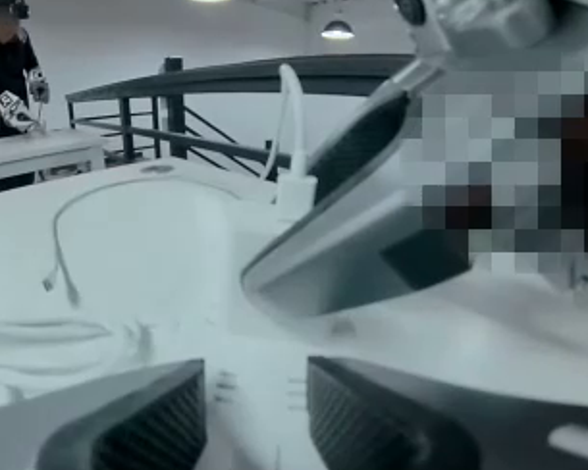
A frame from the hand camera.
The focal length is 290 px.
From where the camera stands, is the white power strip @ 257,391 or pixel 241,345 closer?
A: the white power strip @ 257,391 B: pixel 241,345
A: the white power strip @ 257,391
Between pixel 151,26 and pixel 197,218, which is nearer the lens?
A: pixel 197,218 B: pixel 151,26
A: pixel 197,218
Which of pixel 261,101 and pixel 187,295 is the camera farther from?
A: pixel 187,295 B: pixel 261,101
B: pixel 261,101
